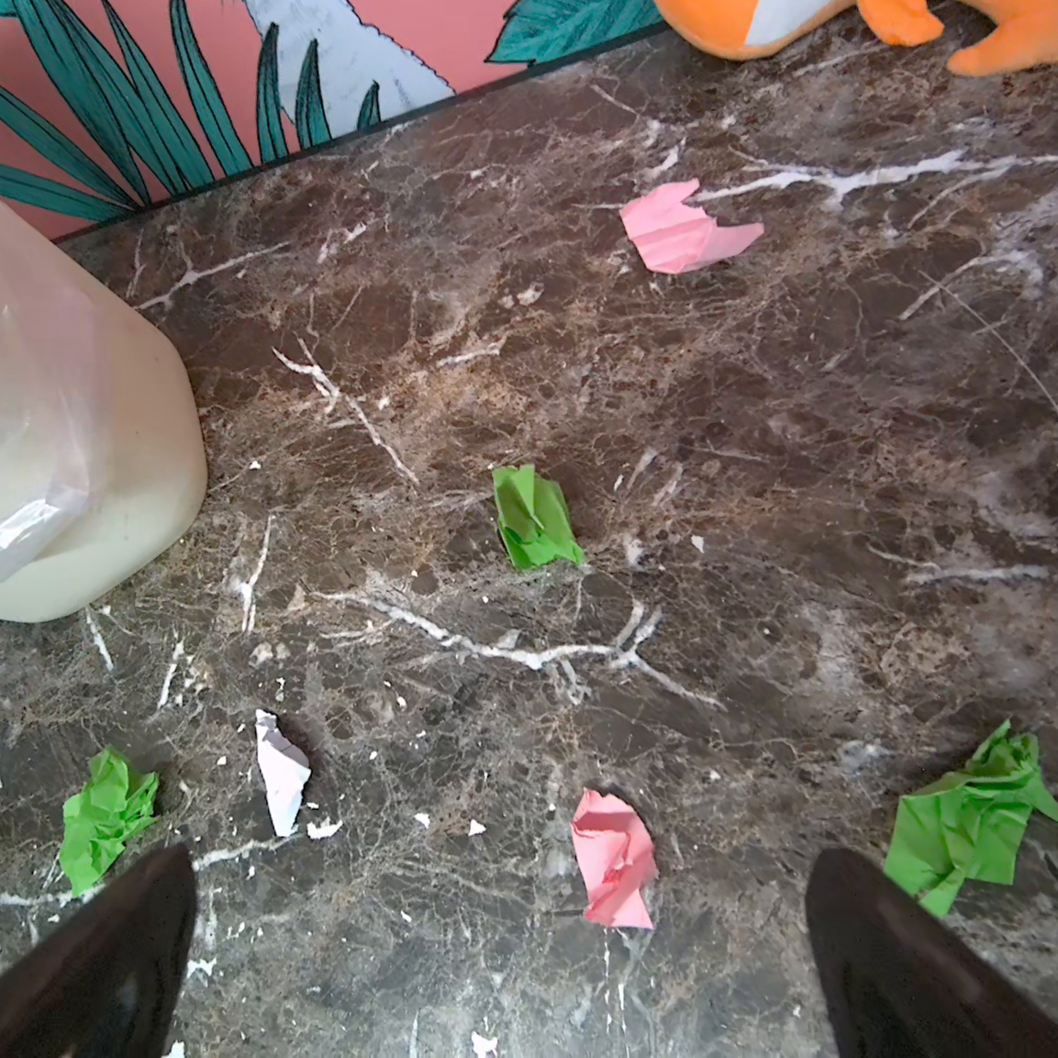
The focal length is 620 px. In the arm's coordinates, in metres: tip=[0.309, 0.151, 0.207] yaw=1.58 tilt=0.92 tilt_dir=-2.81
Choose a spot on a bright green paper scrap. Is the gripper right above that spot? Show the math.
Bright green paper scrap: at (964, 818)
Spot straight below the gripper: (671, 828)
Error right in the picture ≈ 0.103 m
Error up in the picture ≈ 0.004 m
Picture right, in the arm's axes = (cos(yaw), sin(yaw)) = (cos(1.58), sin(1.58)) = (-0.009, 1.000)
Picture up, in the arm's axes = (-sin(yaw), cos(yaw)) = (-1.000, -0.009)
Move = error right × picture right + error up × picture up = 0.103 × (-0.009, 1.000) + 0.004 × (-1.000, -0.009) = (-0.005, 0.103) m
Target = tip + move = (0.309, 0.151) + (-0.005, 0.103) = (0.304, 0.254) m
Length of the move = √((-0.005)² + 0.103²) = 0.103 m
Lined up (within 0.02 m)? 0.103 ≥ 0.02, so no
